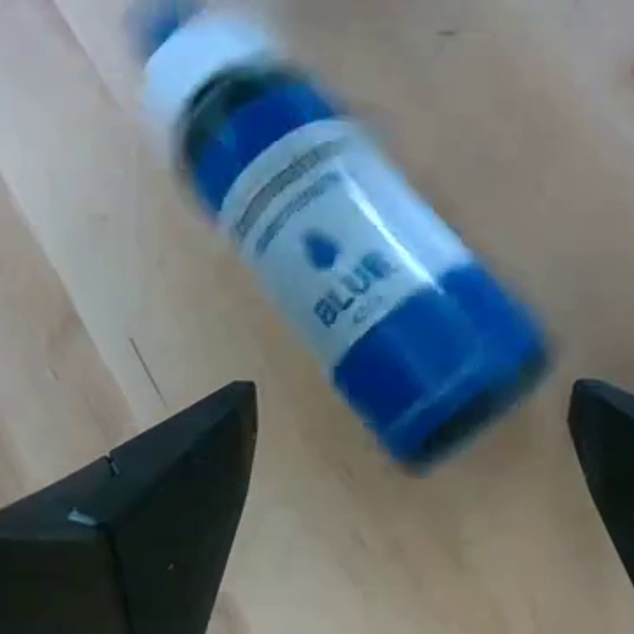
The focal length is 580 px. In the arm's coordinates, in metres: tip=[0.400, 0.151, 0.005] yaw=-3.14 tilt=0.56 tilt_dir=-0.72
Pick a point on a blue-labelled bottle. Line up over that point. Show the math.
Blue-labelled bottle: at (409, 323)
Going straight down, the gripper lands at: (430, 415)
Error right in the image ~ 0.004 m
Error up in the image ~ 0.017 m
Image right, in the arm's axes = (cos(yaw), sin(yaw)) = (cos(-3.14), sin(-3.14)) = (-1.000, -0.002)
Image up, in the arm's axes = (-sin(yaw), cos(yaw)) = (0.002, -1.000)
Move = error right * image right + error up * image up = 0.004 * (-1.000, -0.002) + 0.017 * (0.002, -1.000) = (-0.004, -0.017) m
Goal = tip + move = (0.400, 0.151) + (-0.004, -0.017) = (0.396, 0.134) m
Distance to move = sqrt((-0.004)**2 + (-0.017)**2) = 0.017 m
Already lined up (within 0.02 m)? 0.017 < 0.02, so yes
